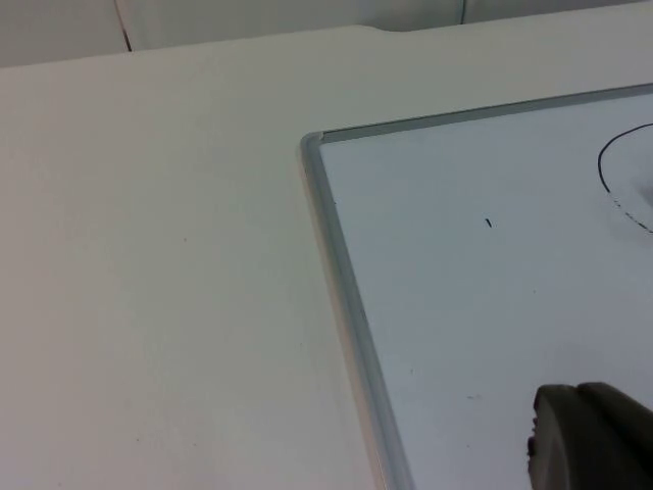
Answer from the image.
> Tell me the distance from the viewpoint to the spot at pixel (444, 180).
Maybe 55.6 centimetres.
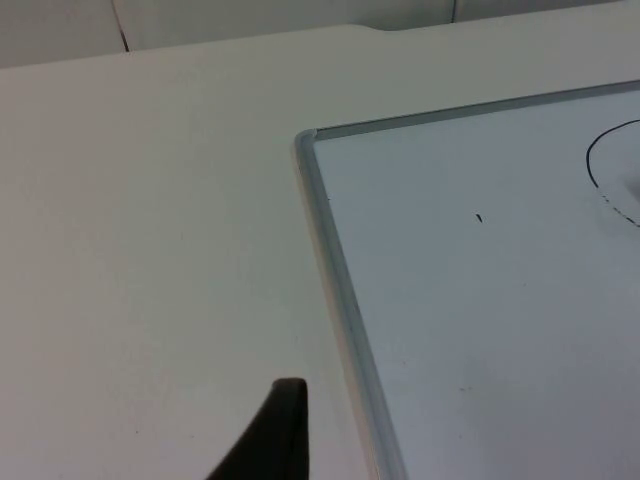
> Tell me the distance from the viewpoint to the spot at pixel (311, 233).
Maybe 51.6 centimetres.
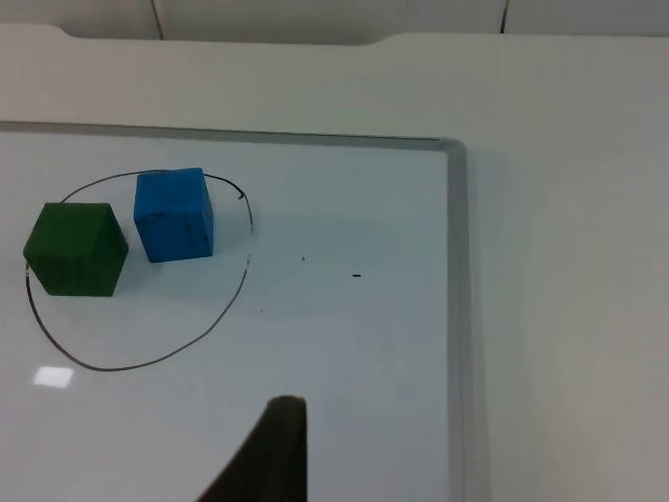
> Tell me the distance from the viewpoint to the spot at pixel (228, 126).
Maybe 61.7 centimetres.
